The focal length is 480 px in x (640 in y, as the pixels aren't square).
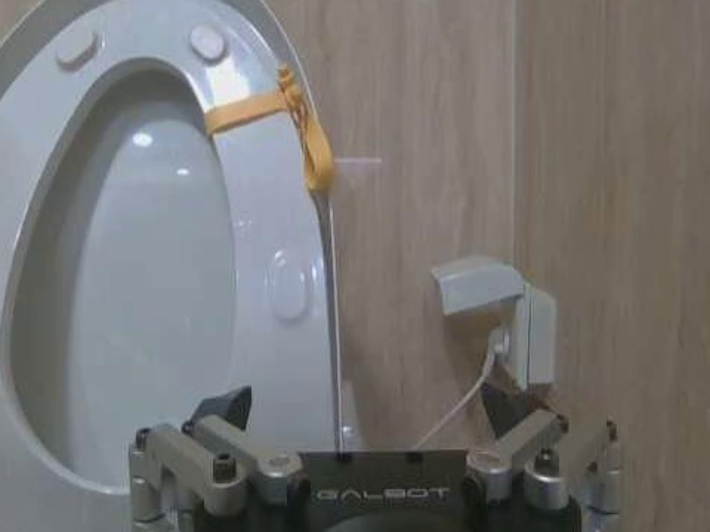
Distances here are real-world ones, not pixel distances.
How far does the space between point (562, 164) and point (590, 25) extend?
5.07 inches

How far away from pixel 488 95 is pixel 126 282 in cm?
53.8

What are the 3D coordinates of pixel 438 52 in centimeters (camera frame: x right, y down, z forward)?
(12.6, -24.4, 72.1)

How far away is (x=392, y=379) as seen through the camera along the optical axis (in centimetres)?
71.2

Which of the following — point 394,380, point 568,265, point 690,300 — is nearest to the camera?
point 690,300

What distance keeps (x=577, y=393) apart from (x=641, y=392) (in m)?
0.12

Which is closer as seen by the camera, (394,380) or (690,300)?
(690,300)

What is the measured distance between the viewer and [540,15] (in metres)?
0.69

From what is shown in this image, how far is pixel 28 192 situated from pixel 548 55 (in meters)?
0.63

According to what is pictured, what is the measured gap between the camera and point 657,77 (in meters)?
0.44

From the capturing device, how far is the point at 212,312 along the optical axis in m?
0.48

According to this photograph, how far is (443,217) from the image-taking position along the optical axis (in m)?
0.71

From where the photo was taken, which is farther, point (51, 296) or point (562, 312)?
point (562, 312)

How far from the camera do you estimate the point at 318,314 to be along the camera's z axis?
1.325 ft

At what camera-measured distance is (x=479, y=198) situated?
0.72 meters

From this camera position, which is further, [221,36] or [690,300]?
[221,36]

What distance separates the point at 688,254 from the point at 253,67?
0.41 metres

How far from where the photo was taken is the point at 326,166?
0.41 meters

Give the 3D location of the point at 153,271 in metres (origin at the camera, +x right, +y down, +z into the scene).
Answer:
(-0.205, 0.004, 0.482)

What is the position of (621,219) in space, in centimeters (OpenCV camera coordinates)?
(27.5, -3.6, 49.2)

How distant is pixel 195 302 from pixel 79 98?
0.19 meters

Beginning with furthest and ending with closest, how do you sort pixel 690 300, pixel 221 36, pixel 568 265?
pixel 568 265
pixel 221 36
pixel 690 300

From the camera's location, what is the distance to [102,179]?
48.7 cm
